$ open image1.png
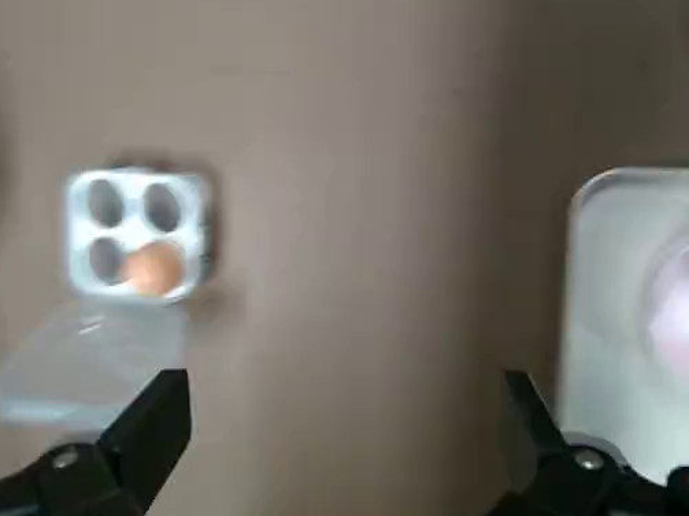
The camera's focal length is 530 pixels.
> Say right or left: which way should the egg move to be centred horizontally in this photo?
right
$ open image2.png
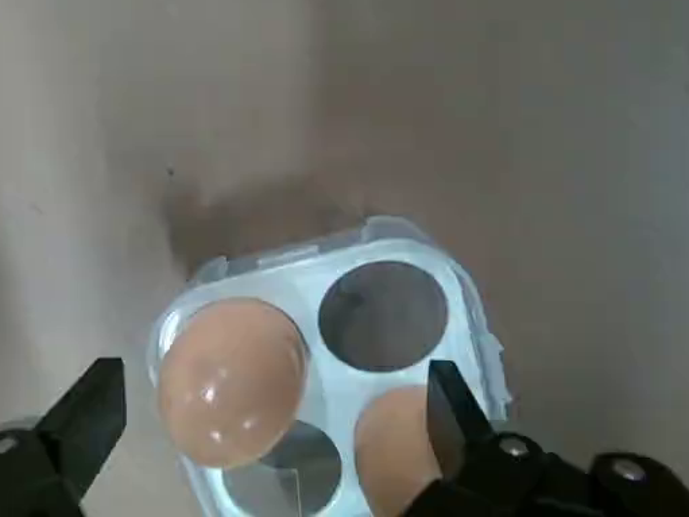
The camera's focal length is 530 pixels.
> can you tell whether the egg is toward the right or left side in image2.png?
left
